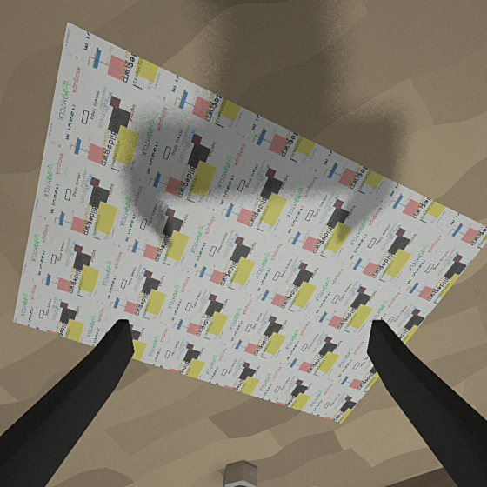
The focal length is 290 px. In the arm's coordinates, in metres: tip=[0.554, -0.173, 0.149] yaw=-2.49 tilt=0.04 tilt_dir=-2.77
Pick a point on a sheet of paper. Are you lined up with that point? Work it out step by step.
Sheet of paper: pixel (223, 237)
Where the gripper would land: (245, 261)
Gap right in the picture ~ -0.015 m
Gap up in the picture ~ 0.019 m
Picture right, in the arm's axes = (cos(yaw), sin(yaw)) = (cos(-2.49), sin(-2.49)) = (-0.795, -0.606)
Picture up, in the arm's axes = (-sin(yaw), cos(yaw)) = (0.606, -0.795)
Move = gap right * picture right + gap up * picture up = -0.015 * (-0.795, -0.606) + 0.019 * (0.606, -0.795) = (0.023, -0.006) m
Target = tip + move = (0.554, -0.173) + (0.023, -0.006) = (0.577, -0.179) m
Distance to move = sqrt(0.023**2 + (-0.006)**2) = 0.024 m
Lined up (within 0.02 m)? 0.024 >= 0.02, so no
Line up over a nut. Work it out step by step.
Nut: pixel (240, 476)
Where the gripper would land: (245, 261)
Gap right in the picture ~ -0.007 m
Gap up in the picture ~ -0.224 m
Picture right, in the arm's axes = (cos(yaw), sin(yaw)) = (cos(-2.49), sin(-2.49)) = (-0.795, -0.606)
Picture up, in the arm's axes = (-sin(yaw), cos(yaw)) = (0.606, -0.795)
Move = gap right * picture right + gap up * picture up = -0.007 * (-0.795, -0.606) + (-0.224) * (0.606, -0.795) = (-0.130, 0.182) m
Target = tip + move = (0.554, -0.173) + (-0.130, 0.182) = (0.424, 0.009) m
Distance to move = sqrt((-0.130)**2 + 0.182**2) = 0.224 m
Lined up to begin with (within 0.02 m)? 0.224 >= 0.02, so no
